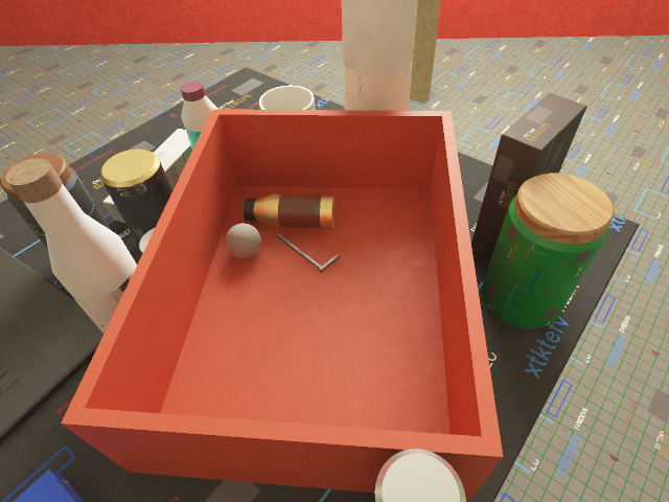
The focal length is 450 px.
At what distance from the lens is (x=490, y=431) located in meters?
0.295

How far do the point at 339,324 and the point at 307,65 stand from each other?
246.1cm

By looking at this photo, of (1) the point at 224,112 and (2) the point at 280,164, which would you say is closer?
(1) the point at 224,112

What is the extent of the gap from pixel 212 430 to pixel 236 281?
0.816 feet

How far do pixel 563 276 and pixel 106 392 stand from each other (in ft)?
1.305

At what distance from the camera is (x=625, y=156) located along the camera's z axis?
1964mm

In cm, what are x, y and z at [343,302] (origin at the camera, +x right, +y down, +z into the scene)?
(1.0, 5.9, 50.8)

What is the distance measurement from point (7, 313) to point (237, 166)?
32.4 centimetres

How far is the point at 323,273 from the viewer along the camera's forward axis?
1.763 feet

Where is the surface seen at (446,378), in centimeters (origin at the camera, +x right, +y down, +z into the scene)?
(11.0, 12.4, 43.6)

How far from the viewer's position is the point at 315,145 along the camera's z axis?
58.7 cm

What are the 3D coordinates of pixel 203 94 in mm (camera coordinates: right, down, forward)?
(-175, -208, 595)

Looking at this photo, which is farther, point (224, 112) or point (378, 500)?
point (224, 112)

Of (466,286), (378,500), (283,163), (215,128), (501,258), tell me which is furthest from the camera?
(283,163)

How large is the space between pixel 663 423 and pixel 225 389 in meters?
1.310

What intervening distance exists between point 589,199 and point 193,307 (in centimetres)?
41.4

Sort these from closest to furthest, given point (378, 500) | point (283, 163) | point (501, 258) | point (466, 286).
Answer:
point (378, 500)
point (466, 286)
point (501, 258)
point (283, 163)

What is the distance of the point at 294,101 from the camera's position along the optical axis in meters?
0.701

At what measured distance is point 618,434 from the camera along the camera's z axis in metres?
1.204

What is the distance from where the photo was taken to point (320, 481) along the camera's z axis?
0.369 m

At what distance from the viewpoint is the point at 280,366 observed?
0.460 m

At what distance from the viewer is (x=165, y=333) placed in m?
0.439

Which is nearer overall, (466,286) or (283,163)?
(466,286)
